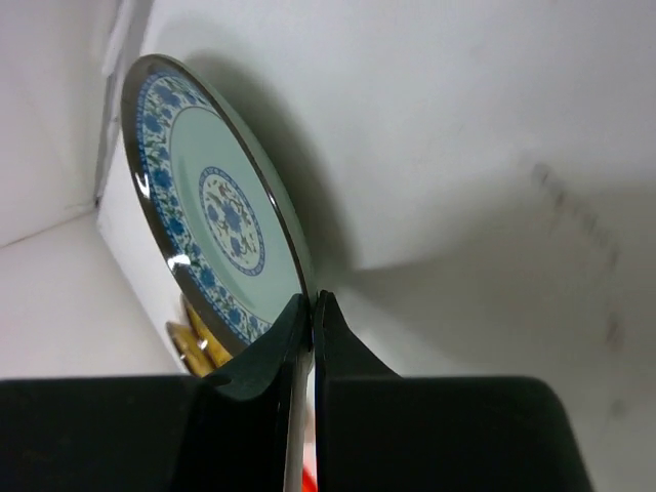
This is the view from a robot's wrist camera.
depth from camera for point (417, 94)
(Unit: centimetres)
9.5 centimetres
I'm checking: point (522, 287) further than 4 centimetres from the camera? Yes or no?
yes
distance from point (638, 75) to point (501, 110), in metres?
0.023 metres
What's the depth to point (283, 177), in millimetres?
160 millimetres
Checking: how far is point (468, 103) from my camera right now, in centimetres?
8.6 centimetres
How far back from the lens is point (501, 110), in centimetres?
8.2 centimetres
